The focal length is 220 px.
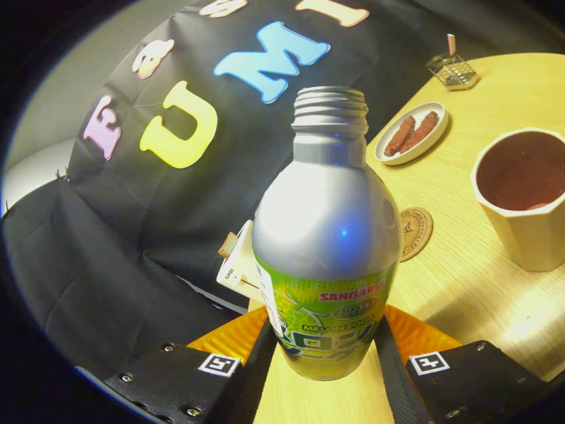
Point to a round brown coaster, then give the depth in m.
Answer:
(416, 231), 0.267 m

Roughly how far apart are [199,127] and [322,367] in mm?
789

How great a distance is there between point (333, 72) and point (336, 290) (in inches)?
30.77

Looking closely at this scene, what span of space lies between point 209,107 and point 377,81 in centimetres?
58.2

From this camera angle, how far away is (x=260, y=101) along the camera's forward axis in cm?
64.6

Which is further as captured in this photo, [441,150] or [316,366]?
[441,150]

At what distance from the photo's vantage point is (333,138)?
0.240ft

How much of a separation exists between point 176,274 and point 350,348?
970mm

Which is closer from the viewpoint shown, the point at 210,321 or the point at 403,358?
the point at 403,358

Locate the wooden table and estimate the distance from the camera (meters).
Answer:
[496,291], 0.122 meters

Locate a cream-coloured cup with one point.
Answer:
[530, 202]

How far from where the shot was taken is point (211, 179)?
0.74 m

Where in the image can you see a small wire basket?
(453, 70)

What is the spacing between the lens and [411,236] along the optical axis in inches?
10.72

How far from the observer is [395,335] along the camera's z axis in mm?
86

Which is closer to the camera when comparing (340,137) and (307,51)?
(340,137)

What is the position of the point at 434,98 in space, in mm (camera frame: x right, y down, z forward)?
(406, -383, 440)

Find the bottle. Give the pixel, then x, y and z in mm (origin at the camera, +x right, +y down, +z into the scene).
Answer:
(326, 236), at (14, 9, 70)

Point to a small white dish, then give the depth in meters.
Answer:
[411, 134], 0.410 meters

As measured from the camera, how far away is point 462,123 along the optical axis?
0.29 meters

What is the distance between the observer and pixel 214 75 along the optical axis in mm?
615

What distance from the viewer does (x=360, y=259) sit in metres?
0.07

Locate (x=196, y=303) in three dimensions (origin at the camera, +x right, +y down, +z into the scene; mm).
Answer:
(-367, 411, 788)
